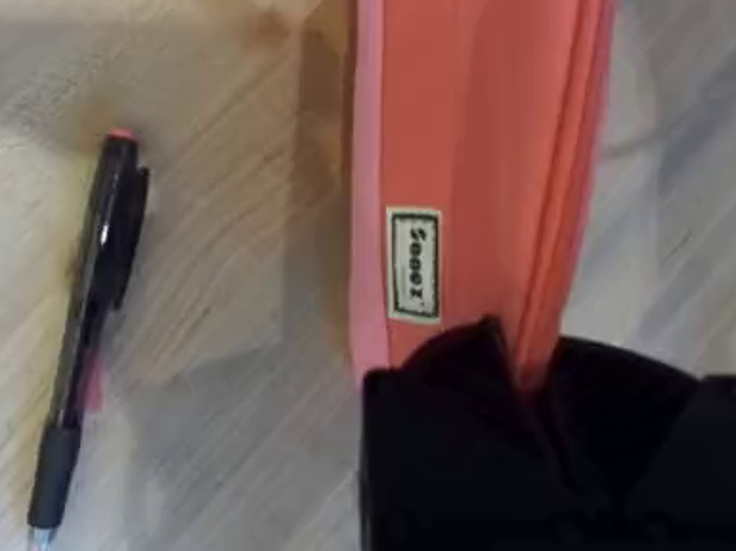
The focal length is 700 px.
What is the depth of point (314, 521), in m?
0.270
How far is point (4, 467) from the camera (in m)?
0.227
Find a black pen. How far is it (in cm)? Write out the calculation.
Position in the image: (90, 341)
Opposite edges: (48, 545), (131, 134)
Apparent size = √((131 − 48)² + (545 − 134)²) = 419 px
True size ≈ 13.7 cm
Distance from the camera = focal length × true size / apparent size = 700 × 13.7 / 419 = 22.9 cm
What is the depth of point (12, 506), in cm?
22.9
